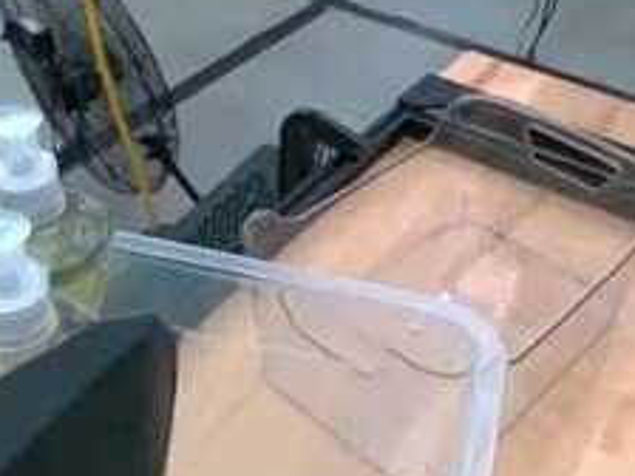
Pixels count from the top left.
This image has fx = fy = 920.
Q1. Give me the range from the camera to the point at <287, 177>. Use a full sentence.
A1. The camera sees the point at <287, 177> at a depth of 30.7 inches.

Q2. How much farther into the scene does the point at <233, 52> lie than the point at <435, 449>? Use a full sentence.
A2. Relative to the camera, the point at <233, 52> is deeper than the point at <435, 449> by 84.1 inches.

Q3. In three-dimensional space, how far apart are the point at <287, 177> and the point at <435, 449>? Use a full sentence.
A3. In the real scene, the point at <287, 177> and the point at <435, 449> are separated by 12.2 inches, point to point.

